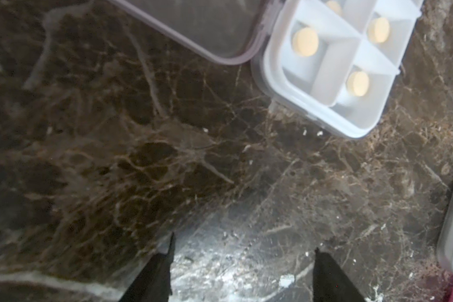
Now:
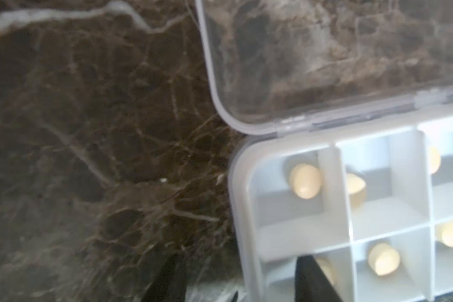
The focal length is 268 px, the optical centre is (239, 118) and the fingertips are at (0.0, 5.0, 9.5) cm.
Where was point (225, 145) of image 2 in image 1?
[260, 123]
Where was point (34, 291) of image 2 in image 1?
[31, 192]
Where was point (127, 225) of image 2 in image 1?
[158, 158]
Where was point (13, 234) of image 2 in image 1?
[43, 122]
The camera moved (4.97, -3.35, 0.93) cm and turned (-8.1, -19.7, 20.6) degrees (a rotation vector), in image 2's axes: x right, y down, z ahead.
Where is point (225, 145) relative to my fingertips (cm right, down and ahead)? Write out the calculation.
Match in image 1: (260, 123)
Lens distortion: small
With the camera's turn undone = (260, 123) rotated by (8.1, 19.7, -20.6) degrees = (351, 58)
Disparity in x = 351 - 225 = 126 px
Pixels from centre = 351 - 239 = 112 px
Depth = (focal length × move right - pixels from centre × move ahead) / disparity = (268 × 4.97 - 112 × 0.93) / 126 = (1331.96 - 104.16) / 126 = 1227.8 / 126 = 9.7 cm
Right of the camera = (x - centre x) × depth / focal length = (225 - 239) × 9.7 / 268 = -0.5 cm
Down from the camera = (y - centre y) × depth / focal length = (145 - 118) × 9.7 / 268 = 1.0 cm
Offset = (right, down, depth) - fingertips = (-0.5, 1.0, 9.7) - (0.0, 5.0, 9.5) = (-0.5, -4.0, 0.2) cm
Between the fingers? no
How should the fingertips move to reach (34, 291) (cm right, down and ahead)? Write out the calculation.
Match in image 1: (31, 192)
Lens distortion: small
With the camera's turn undone = (31, 192) rotated by (8.1, 19.7, -20.6) degrees = (179, 185)
Disparity in x = 179 - 34 = 145 px
Pixels from centre = 179 - 239 = -60 px
Depth = (focal length × move right - pixels from centre × move ahead) / disparity = (268 × 4.97 - (-60) × 0.93) / 145 = (1331.96 - (-55.8)) / 145 = 1387.76 / 145 = 9.6 cm
Right of the camera ≈ -7.4 cm
Down from the camera ≈ 5.8 cm
Offset = (right, down, depth) - fingertips = (-7.4, 5.8, 9.6) - (0.0, 5.0, 9.5) = (-7.4, 0.8, 0.1) cm
Between the fingers? no
